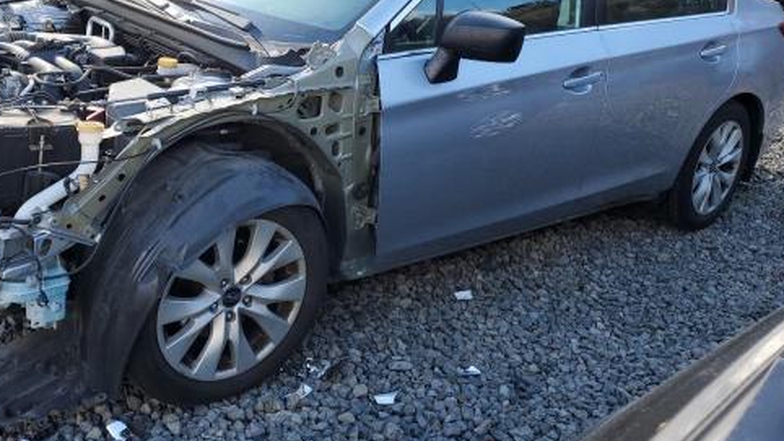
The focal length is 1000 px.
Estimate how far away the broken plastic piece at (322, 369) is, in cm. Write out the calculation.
Edge pixels: (304, 364), (339, 364)
Physical size ≈ 13.1 cm
Apparent size = 339 - 304 = 35 px
Depth = focal length * physical size / apparent size = 1000 * 13.1 / 35 = 374.3 cm
